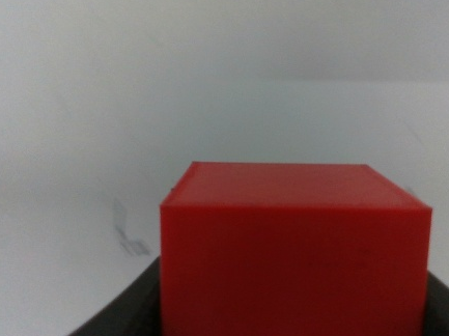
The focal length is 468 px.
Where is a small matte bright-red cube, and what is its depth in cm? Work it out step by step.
Pixel: (293, 261)
Endpoints: (161, 260), (427, 260)
Span in pixels = 427 - 161 = 266 px
Real span ≈ 5.4 cm
Depth = focal length * real span / span in pixels = 468 * 5.4 / 266 = 9.5 cm
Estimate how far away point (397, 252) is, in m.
0.09
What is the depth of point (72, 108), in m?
0.24
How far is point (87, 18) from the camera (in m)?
0.24
